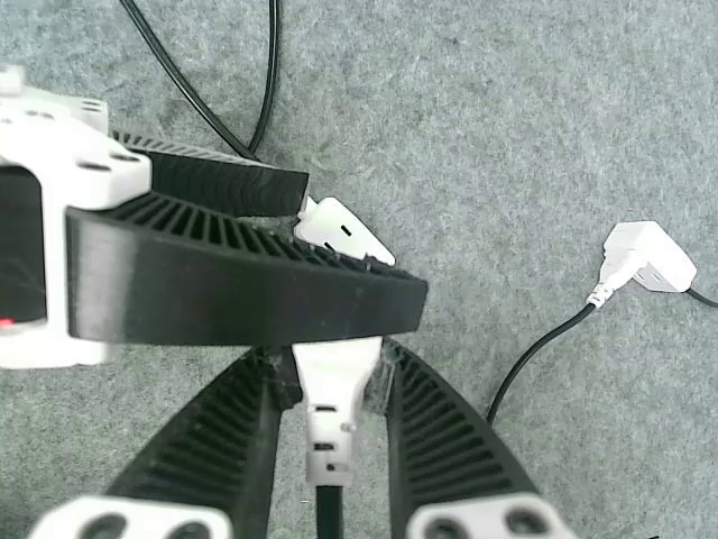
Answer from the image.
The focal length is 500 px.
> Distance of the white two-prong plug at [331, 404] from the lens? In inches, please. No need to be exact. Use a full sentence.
The camera sees the white two-prong plug at [331, 404] at a depth of 4 inches.
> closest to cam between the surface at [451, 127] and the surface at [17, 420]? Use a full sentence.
Checking the surface at [451, 127] against the surface at [17, 420], the one with less depth is the surface at [17, 420].
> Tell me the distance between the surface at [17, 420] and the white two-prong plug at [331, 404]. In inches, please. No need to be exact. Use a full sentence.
The actual distance between the surface at [17, 420] and the white two-prong plug at [331, 404] is close to 8 inches.
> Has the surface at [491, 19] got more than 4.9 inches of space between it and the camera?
yes
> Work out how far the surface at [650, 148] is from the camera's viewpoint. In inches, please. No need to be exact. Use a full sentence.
The surface at [650, 148] sits 13 inches from the camera.
